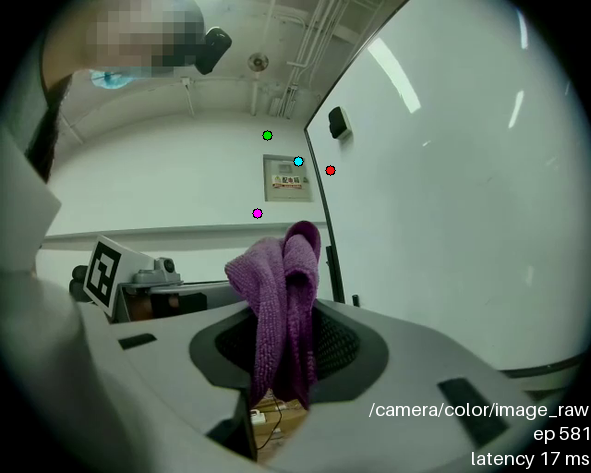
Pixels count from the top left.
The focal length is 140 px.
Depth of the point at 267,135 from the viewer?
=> about 1.44 metres
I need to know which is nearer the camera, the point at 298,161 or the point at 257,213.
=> the point at 257,213
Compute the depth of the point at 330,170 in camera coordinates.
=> about 0.45 metres
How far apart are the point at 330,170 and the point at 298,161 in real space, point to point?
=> about 1.17 metres
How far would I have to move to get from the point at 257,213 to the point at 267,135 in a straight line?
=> about 1.03 metres
